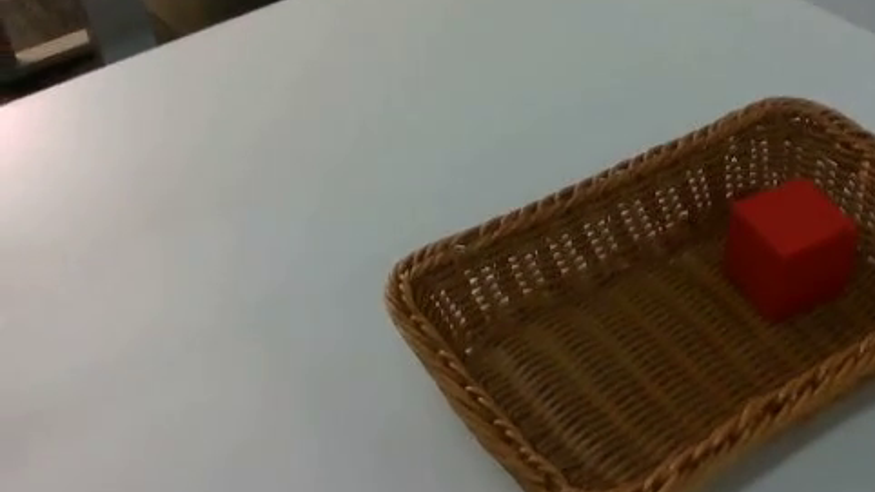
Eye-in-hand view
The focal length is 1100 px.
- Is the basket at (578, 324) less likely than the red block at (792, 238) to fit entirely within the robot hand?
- yes
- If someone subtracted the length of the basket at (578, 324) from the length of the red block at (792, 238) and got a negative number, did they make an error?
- no
